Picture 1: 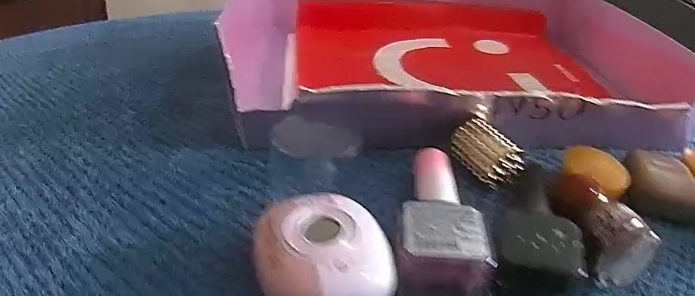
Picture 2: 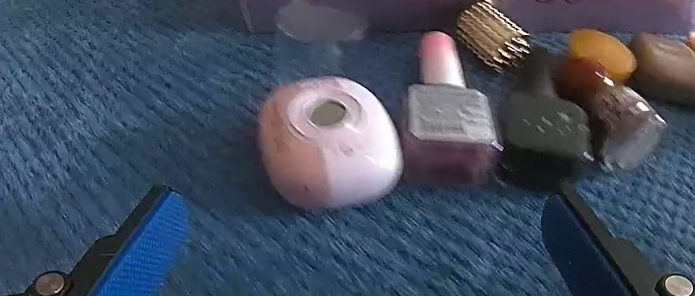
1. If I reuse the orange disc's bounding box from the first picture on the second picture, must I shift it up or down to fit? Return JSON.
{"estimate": "up"}
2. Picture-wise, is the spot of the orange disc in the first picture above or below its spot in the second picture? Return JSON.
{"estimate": "below"}
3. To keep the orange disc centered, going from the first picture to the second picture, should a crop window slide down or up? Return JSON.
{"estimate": "up"}
